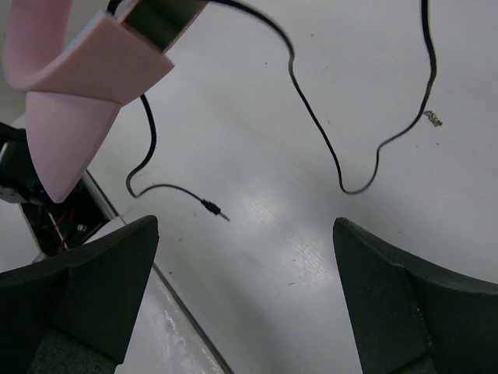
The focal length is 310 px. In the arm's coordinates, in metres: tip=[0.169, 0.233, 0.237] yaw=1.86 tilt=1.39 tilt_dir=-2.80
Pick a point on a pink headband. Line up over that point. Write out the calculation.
Pink headband: pixel (78, 86)
Going straight down, the gripper lands at: (312, 298)
Error right in the image ~ -0.042 m
Error up in the image ~ 0.032 m
Image right, in the arm's axes = (cos(yaw), sin(yaw)) = (cos(1.86), sin(1.86)) = (-0.285, 0.958)
Image up, in the arm's axes = (-sin(yaw), cos(yaw)) = (-0.958, -0.285)
Move = error right * image right + error up * image up = -0.042 * (-0.285, 0.958) + 0.032 * (-0.958, -0.285) = (-0.019, -0.049) m
New position = tip + move = (0.169, 0.233) + (-0.019, -0.049) = (0.150, 0.184) m
Distance to move = sqrt((-0.019)**2 + (-0.049)**2) = 0.053 m
Lined up already (within 0.02 m)? 0.053 >= 0.02, so no
